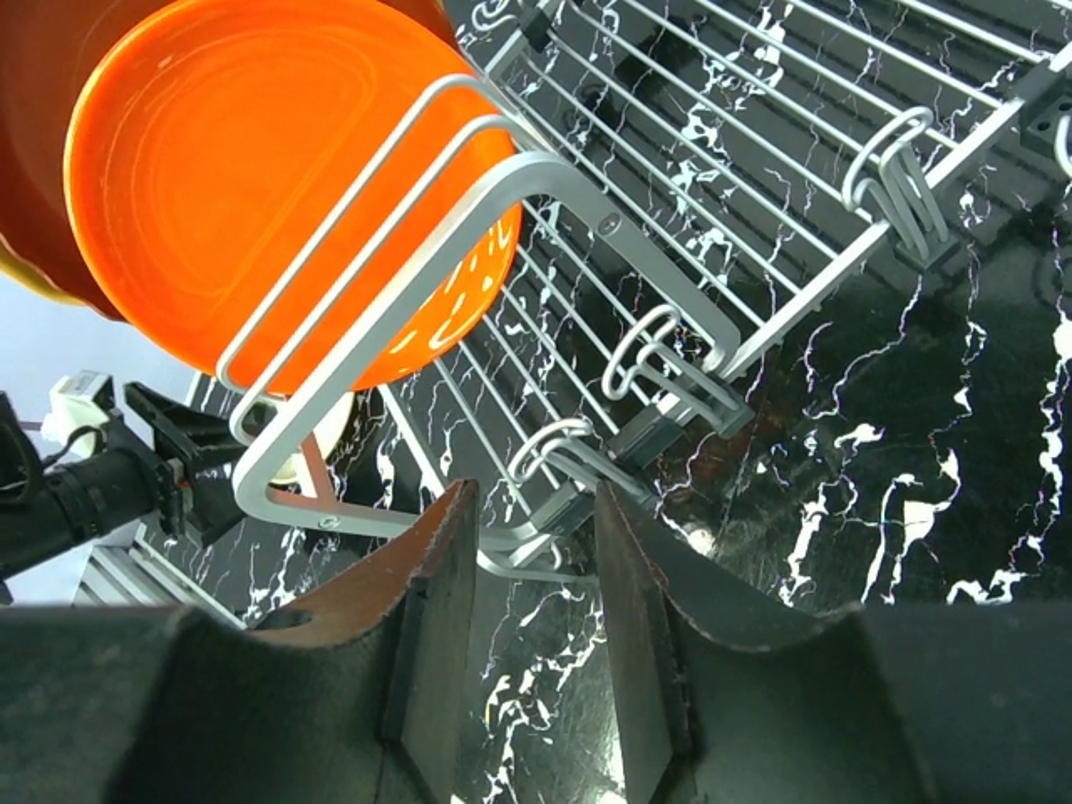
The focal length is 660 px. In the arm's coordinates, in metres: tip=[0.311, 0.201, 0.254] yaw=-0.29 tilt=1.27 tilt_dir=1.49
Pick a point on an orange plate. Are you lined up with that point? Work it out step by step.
Orange plate: at (228, 121)
Where the gripper would land, going straight down: (793, 572)
Error right in the picture ≈ -0.093 m
Error up in the picture ≈ 0.125 m
Picture right, in the arm's axes = (cos(yaw), sin(yaw)) = (cos(-0.29), sin(-0.29)) = (0.958, -0.286)
Picture up, in the arm's axes = (-sin(yaw), cos(yaw)) = (0.286, 0.958)
Move = error right × picture right + error up × picture up = -0.093 × (0.958, -0.286) + 0.125 × (0.286, 0.958) = (-0.053, 0.146) m
New position = tip + move = (0.311, 0.201) + (-0.053, 0.146) = (0.258, 0.347) m
Length of the move = √((-0.053)² + 0.146²) = 0.155 m
Lined up (within 0.02 m)? 0.155 ≥ 0.02, so no
